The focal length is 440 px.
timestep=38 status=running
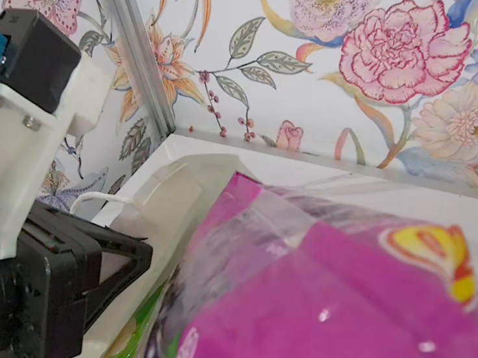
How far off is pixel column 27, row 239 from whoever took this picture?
0.173 m

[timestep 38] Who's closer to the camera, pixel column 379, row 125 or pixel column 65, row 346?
pixel column 65, row 346

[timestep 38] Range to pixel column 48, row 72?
0.178 m

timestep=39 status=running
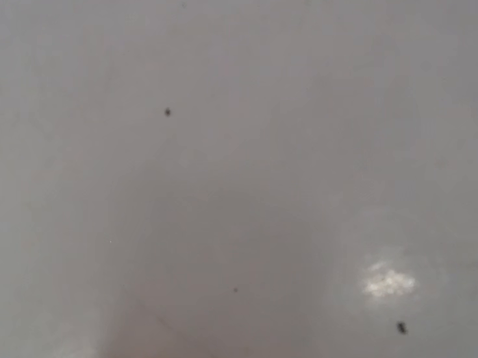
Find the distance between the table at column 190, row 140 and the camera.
0.078 m

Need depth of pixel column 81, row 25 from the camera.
0.074 m

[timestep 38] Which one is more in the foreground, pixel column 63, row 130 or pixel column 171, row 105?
pixel column 63, row 130

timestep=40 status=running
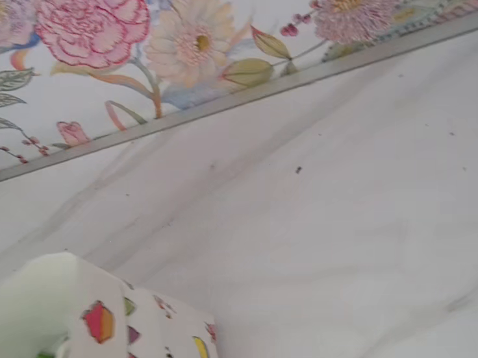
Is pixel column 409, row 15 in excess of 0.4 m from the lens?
yes

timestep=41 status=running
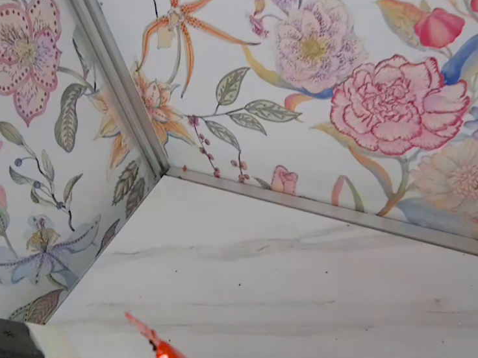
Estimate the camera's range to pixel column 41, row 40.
0.653 m

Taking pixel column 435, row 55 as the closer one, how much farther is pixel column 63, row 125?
0.195 m

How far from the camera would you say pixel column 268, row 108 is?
0.667 m

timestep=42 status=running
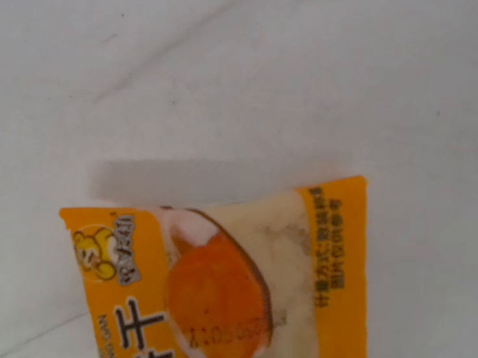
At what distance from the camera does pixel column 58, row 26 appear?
0.119 m

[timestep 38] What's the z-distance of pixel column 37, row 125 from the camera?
0.180 m

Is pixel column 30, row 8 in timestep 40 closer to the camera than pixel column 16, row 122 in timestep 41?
yes

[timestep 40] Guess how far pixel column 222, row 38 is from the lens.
0.570 m

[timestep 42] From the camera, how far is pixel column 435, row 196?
0.125 m

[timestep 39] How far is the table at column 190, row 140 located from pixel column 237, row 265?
0.024 m

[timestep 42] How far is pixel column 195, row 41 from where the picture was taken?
0.122 m

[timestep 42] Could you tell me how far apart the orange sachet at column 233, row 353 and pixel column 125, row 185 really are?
0.052 m

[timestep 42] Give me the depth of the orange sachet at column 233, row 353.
0.100 m

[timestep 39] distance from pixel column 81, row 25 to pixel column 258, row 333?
0.062 m

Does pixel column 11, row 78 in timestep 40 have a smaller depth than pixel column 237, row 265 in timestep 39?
no

